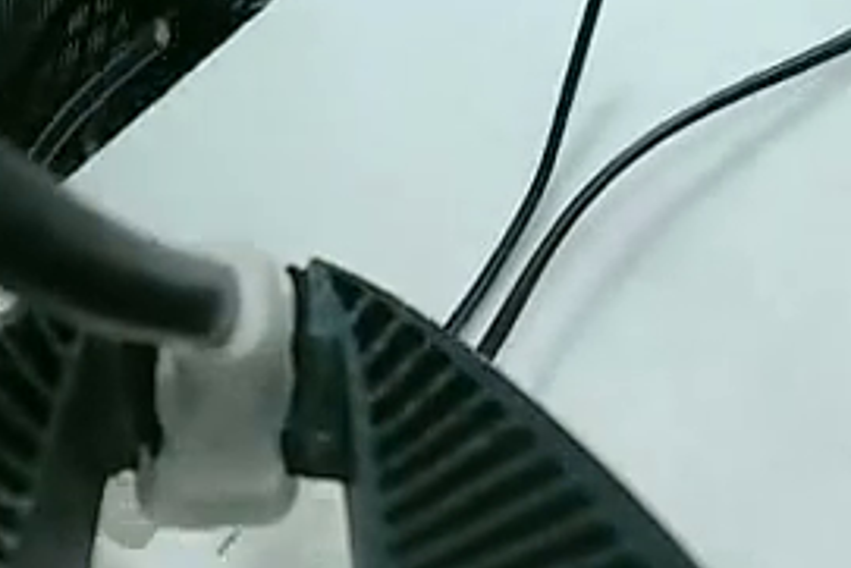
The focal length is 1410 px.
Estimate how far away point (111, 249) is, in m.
0.094
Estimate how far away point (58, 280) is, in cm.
8.9
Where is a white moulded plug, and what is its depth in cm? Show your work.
Position in the image: (208, 428)
Edges: (155, 389), (290, 389)
Size in pixels = 290 − 155 = 135 px
Real size ≈ 1.2 cm
Depth = focal length × real size / size in pixels = 1410 × 1.2 / 135 = 12.5 cm
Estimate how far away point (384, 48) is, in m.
0.403
